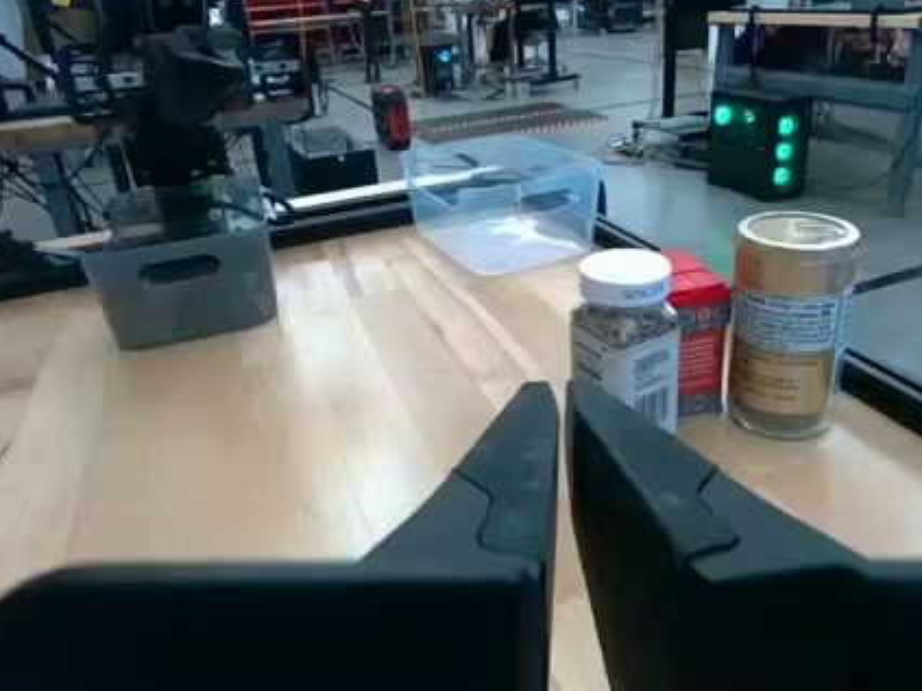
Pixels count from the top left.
- State the lateral offset of the jar @ (624, 321) with respect to the gripper tips. Answer in a sentence.
- The left/right displacement of the jar @ (624, 321) relative to the tool tip is 5.3 centimeters to the right.
- Along the gripper's pointing direction, how far is the fingertip plane from the red box @ (700, 297)? Answer in a sentence.
- Only counting the approach direction, the red box @ (700, 297) is forward of the fingertip plane by 25.4 centimeters.
- What is the lateral distance, with direction, from the gripper tips to the red box @ (700, 297)? Answer in a sentence.
- Centering the tool tip on the red box @ (700, 297) calls for a sideways translation of 10.1 centimeters to the right.
